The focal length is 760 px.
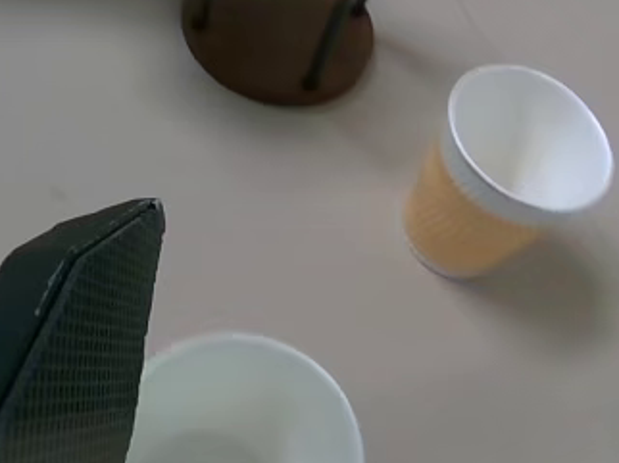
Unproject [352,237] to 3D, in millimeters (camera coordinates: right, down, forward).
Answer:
(21, 2, 359)

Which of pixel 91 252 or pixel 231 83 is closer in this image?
pixel 91 252

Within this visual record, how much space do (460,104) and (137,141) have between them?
148 millimetres

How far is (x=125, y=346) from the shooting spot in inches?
3.54

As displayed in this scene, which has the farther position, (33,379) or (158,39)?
(158,39)

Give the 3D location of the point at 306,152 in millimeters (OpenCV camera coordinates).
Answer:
(-1, -39, 373)

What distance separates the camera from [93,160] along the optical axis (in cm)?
34.0

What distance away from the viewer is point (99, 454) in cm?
8.1

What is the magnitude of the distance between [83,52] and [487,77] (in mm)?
192

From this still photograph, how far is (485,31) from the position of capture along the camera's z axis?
17.48 inches

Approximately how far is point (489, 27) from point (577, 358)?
0.203 meters

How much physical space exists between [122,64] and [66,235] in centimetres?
30.2

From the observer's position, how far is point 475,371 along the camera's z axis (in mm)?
344

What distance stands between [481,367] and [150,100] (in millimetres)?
197

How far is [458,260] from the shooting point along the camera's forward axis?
34.7 centimetres

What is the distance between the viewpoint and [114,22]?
377mm

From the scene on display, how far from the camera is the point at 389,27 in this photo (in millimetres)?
424

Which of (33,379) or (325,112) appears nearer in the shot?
(33,379)

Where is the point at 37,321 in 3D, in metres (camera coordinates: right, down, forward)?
(-0.024, 0.008, 0.070)

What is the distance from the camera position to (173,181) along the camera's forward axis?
34.7 centimetres
